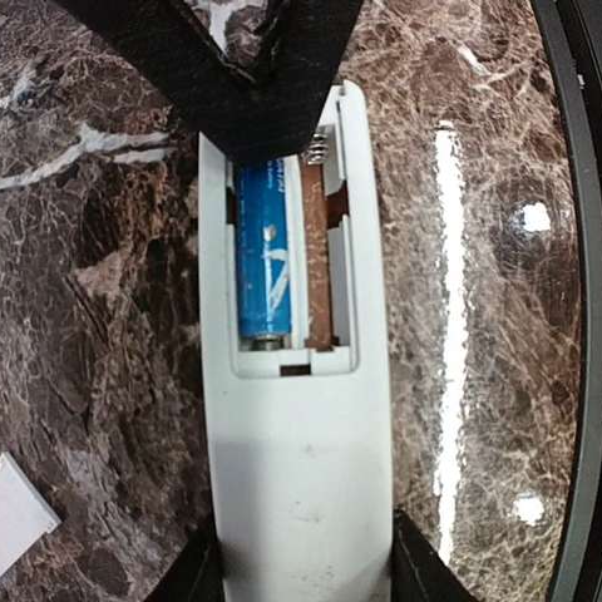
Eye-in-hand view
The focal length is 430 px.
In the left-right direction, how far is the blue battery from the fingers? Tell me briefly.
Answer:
Estimate: 0.9 centimetres left.
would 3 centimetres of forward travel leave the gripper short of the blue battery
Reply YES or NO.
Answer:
NO.
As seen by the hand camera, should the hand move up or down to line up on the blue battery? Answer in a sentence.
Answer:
Nudge it up.
